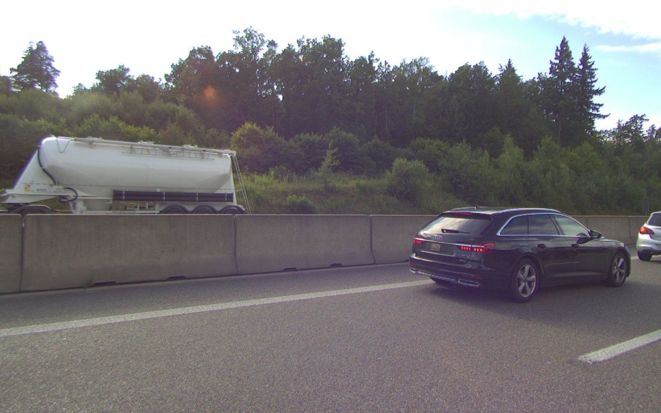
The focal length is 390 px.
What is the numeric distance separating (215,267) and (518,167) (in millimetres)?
52832

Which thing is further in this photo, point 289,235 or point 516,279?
point 289,235

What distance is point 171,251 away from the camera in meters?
7.32

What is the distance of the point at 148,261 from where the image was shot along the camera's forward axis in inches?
278

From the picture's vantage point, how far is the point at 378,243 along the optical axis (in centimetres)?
1003

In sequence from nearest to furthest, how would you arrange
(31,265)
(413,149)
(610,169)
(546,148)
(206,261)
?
(31,265) → (206,261) → (413,149) → (546,148) → (610,169)

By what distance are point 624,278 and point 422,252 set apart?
16.1 feet

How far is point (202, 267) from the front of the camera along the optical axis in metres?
7.47

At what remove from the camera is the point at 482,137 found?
79.5 meters

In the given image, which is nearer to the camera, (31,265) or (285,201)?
(31,265)

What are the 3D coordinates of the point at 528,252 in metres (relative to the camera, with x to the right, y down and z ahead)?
(3.15, 0.70, 6.39)

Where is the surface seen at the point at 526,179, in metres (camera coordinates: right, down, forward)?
(25.88, -3.41, 52.79)

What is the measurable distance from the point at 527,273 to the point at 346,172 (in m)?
38.8

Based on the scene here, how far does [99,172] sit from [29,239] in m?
11.0

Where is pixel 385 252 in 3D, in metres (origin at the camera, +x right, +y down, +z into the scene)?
(1.38, 1.12, 9.92)

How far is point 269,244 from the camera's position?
842cm

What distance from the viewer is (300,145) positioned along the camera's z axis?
46.2m

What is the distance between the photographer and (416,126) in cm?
7452

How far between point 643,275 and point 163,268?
395 inches

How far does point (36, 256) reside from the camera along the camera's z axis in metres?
6.20

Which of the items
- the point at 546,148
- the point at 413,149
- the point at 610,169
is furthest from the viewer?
the point at 610,169

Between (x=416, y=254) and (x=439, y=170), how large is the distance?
4992cm
